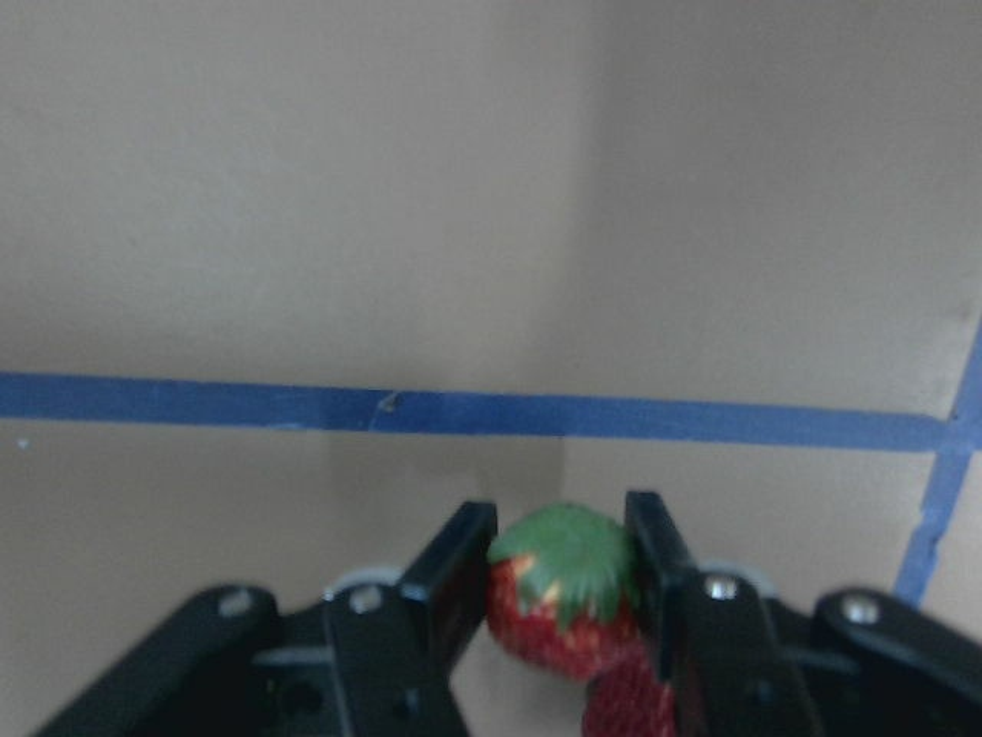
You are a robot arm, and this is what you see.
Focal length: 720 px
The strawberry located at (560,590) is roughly 3 centimeters across.
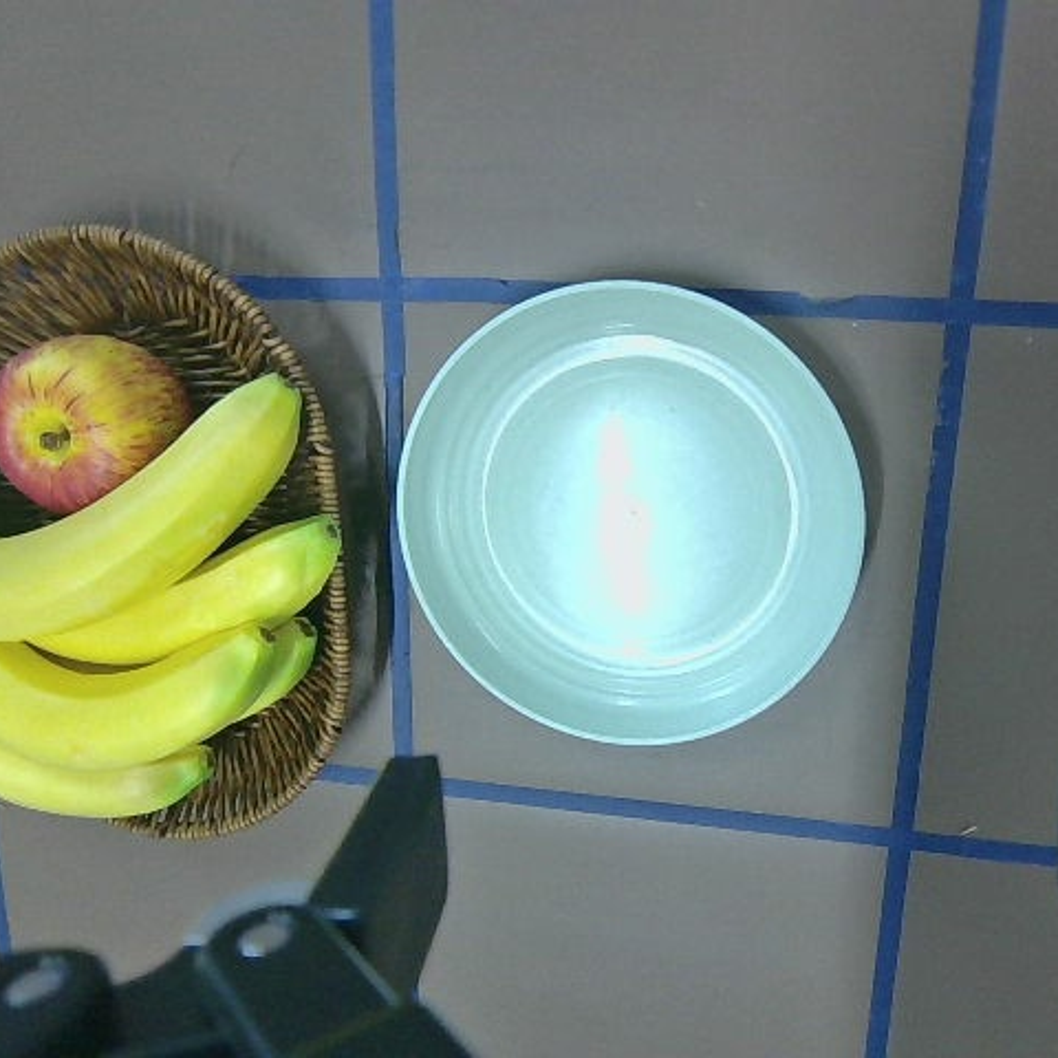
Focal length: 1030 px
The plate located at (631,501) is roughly 20 centimeters across.
